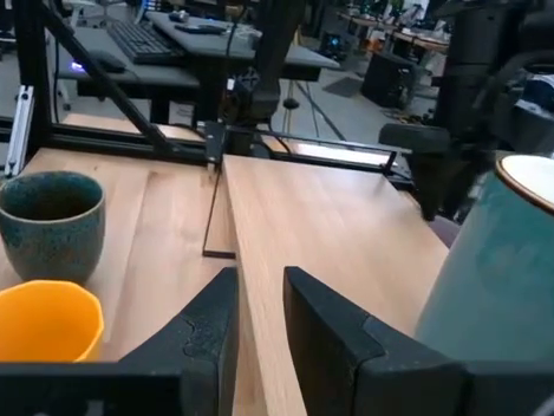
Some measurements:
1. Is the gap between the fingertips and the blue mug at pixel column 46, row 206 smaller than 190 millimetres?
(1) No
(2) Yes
1
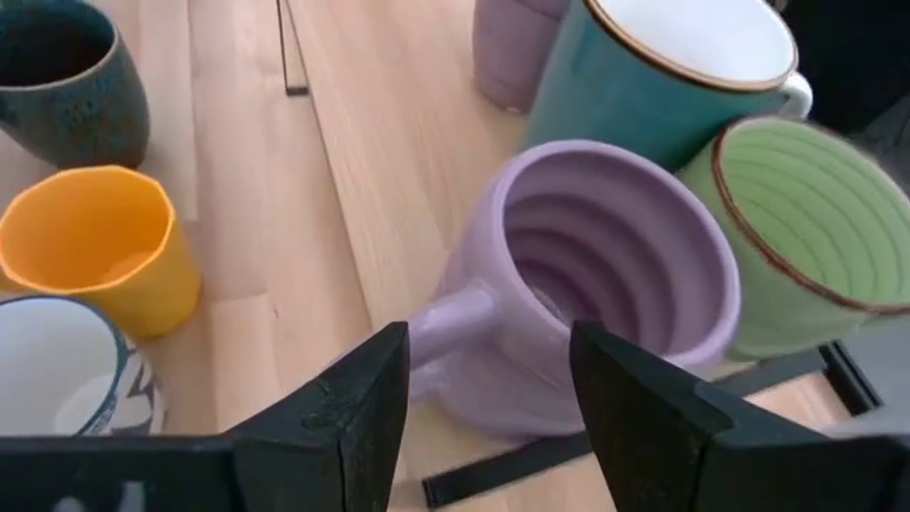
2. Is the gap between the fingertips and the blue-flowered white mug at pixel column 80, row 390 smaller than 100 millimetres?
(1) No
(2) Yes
1
